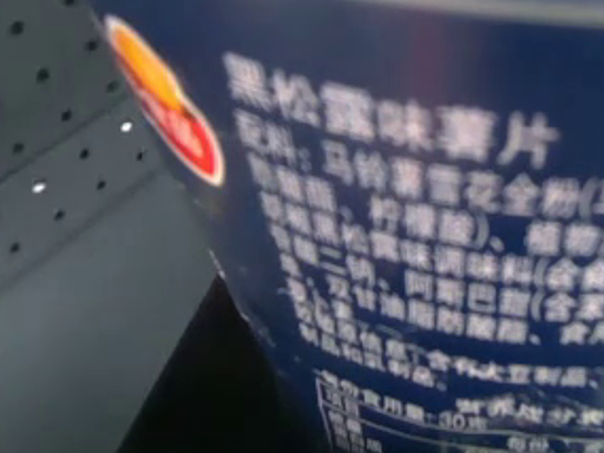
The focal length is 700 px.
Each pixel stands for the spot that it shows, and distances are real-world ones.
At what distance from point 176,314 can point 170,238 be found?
0.045 m

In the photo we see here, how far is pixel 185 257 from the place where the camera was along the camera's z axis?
0.360m

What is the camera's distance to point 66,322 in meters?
0.342

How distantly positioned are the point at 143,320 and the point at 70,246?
61mm

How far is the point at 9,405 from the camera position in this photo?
32.0 cm

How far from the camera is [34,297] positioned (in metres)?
0.352

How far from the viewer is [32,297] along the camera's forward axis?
13.88 inches

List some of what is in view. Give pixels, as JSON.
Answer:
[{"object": "held chip can", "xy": [541, 255]}]

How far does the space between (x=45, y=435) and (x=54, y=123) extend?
134 mm

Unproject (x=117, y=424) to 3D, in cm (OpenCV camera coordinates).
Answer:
(-7.4, 8.2, 31.2)

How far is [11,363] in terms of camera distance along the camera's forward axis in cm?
33.3

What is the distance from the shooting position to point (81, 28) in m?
0.319

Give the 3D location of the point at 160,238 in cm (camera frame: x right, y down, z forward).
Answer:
(-6.9, 0.5, 36.7)

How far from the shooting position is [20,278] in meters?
0.360

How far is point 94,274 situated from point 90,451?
0.286ft
